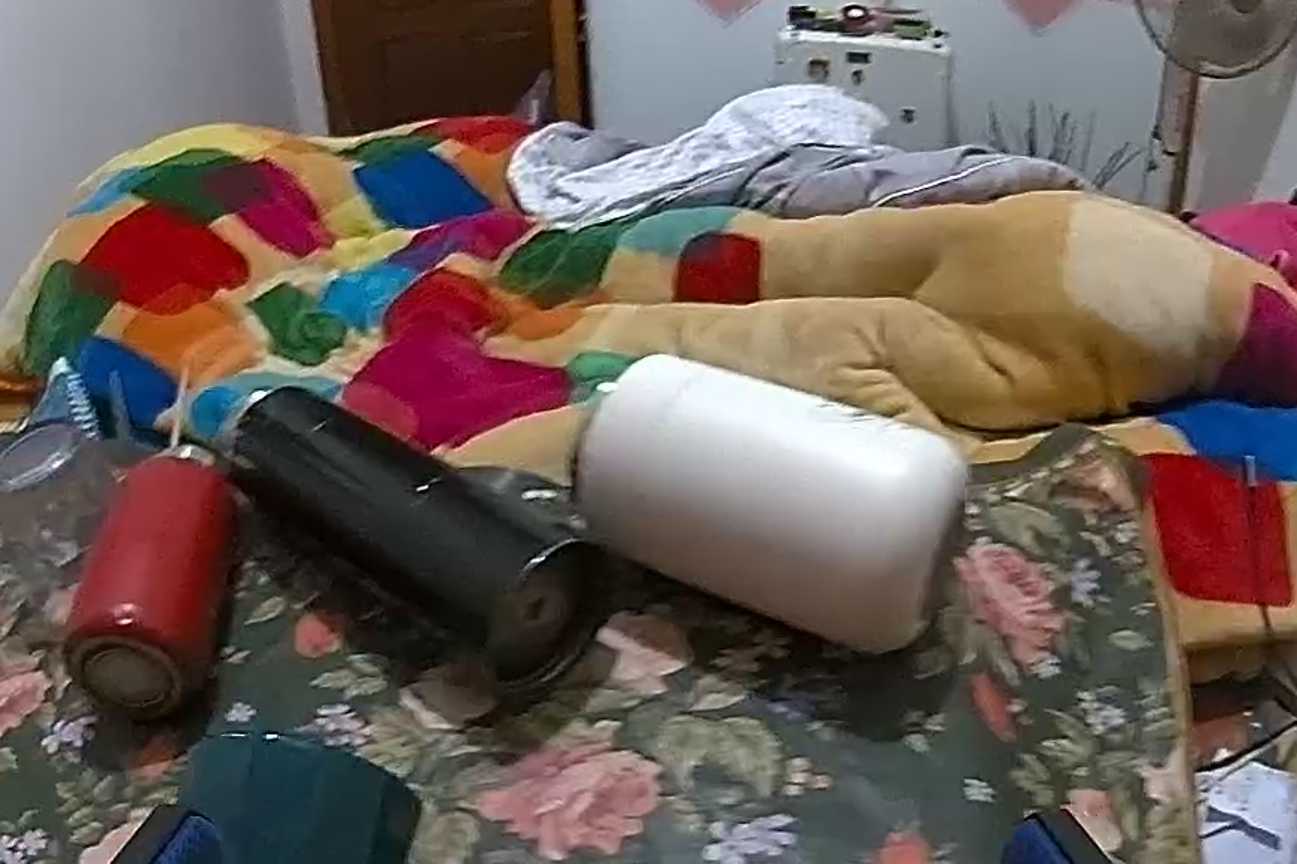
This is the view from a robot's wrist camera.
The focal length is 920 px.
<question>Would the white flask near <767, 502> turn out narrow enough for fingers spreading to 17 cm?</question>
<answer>Yes.</answer>
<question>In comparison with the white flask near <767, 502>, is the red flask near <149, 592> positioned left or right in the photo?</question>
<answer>Left.</answer>
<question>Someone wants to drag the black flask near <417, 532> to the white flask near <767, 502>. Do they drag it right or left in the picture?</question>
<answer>Right.</answer>
